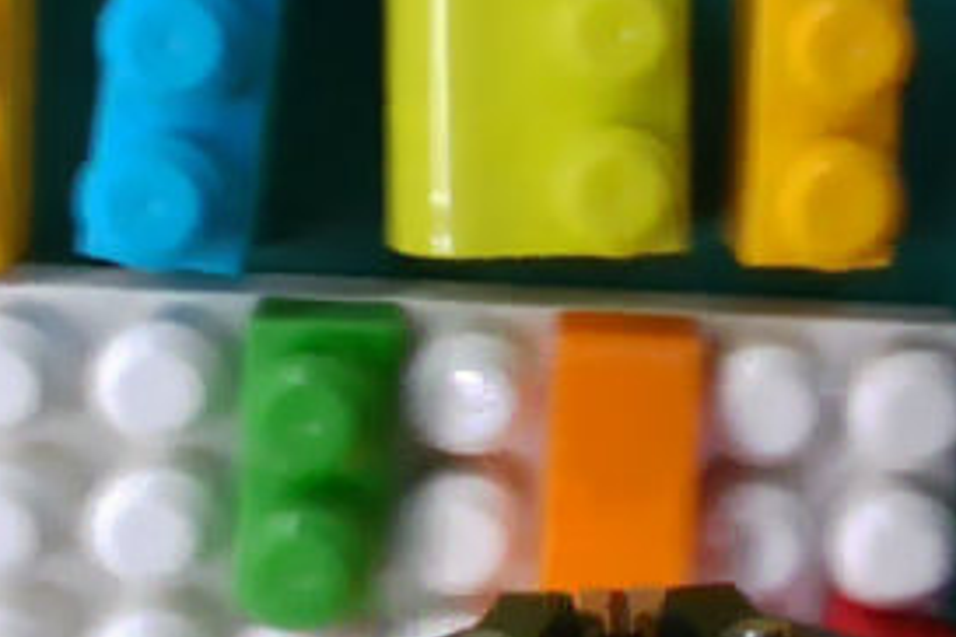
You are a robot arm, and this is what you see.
Query: I need the length of the green brick seen at (316, 463).
Result: 6.6 centimeters
Query: Give me the depth of the orange brick seen at (625, 446).
Result: 32.9 centimeters
Query: From this vantage point, how far off is the green brick seen at (316, 463)?
Result: 31.5 centimeters
